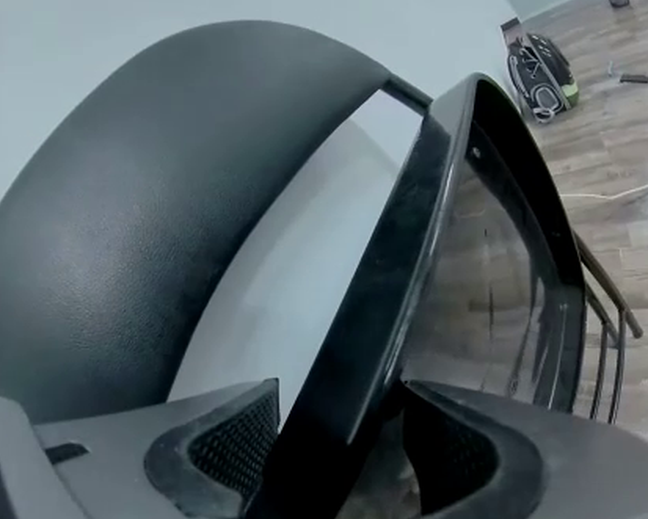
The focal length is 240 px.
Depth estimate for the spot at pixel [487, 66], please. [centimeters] about 66.6 centimeters
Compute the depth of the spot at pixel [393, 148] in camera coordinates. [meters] about 0.297 meters
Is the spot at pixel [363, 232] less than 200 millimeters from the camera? nope
